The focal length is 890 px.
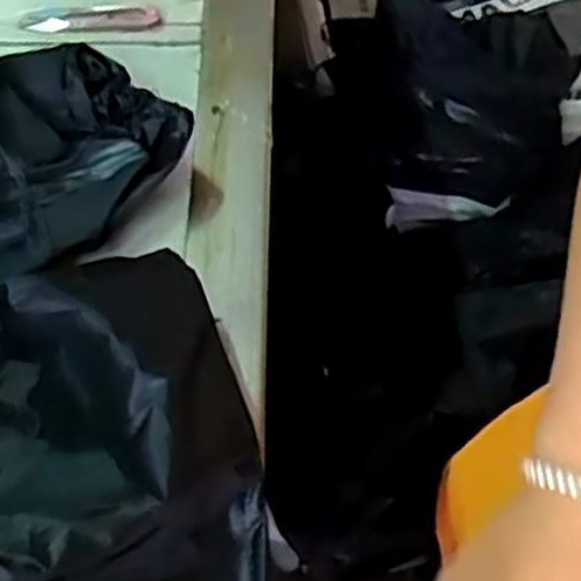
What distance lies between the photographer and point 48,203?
1.712 feet

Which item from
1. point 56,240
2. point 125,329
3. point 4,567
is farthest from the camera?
point 56,240

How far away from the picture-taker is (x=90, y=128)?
1.807ft

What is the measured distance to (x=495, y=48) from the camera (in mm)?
1092

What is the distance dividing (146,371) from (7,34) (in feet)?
1.053

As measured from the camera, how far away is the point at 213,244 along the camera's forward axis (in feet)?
1.788

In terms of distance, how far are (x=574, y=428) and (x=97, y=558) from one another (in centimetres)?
20.6

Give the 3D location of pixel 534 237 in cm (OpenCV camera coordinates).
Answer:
(25.6, -5.6, 95.1)

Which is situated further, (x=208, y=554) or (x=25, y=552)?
(x=208, y=554)

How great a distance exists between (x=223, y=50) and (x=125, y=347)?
26.9cm

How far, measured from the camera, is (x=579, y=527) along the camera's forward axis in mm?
318

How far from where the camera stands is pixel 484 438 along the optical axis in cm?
72.1

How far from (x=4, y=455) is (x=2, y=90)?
22.7 cm

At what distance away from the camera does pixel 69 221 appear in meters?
0.519

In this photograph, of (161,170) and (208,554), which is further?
(161,170)

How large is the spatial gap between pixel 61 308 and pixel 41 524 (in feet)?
0.384

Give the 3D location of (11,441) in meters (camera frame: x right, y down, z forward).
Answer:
(-0.146, 0.078, 0.463)

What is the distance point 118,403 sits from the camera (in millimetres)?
440

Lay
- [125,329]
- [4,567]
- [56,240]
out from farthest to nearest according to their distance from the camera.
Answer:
[56,240] > [125,329] > [4,567]

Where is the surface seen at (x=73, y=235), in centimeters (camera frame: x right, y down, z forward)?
(-12.7, -3.2, 51.5)

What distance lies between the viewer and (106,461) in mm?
434

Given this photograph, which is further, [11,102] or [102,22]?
[102,22]

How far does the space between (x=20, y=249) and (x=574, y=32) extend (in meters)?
1.029
